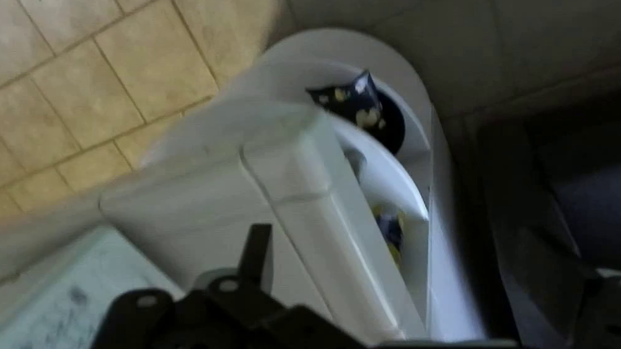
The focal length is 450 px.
(1) Based on this photo, what's the distance between the spot at (445,146) and the spot at (82,102)?
[1] 167.2 inches
[2] 46.5 inches
[3] 88.2 inches
[4] 317.0 inches
Solution: 2
(2) How far from the camera would you say the spot at (33,215) is?
[1] 12.8 inches
[2] 18.8 inches
Solution: 2
(3) In this picture, how far from the camera is the spot at (408,57)?
[1] 27.7 inches
[2] 47.4 inches
Solution: 2
(4) From the camera, how far is the spot at (534,333)?
[1] 28.7 inches
[2] 54.7 inches
[3] 15.0 inches
[4] 7.9 inches
Solution: 1
(5) Does the camera see the spot at (600,150) from a shorter distance than the spot at (445,146)?
[1] Yes
[2] No
Solution: 1
(6) Compute the depth of the spot at (8,61) in camera coordinates.
[1] 60.2 inches
[2] 41.3 inches
Solution: 1
(7) Along the viewing direction, how far away is the spot at (82,102)?
[1] 30.4 inches
[2] 15.4 inches
[3] 119.2 inches
[4] 60.2 inches
Solution: 4
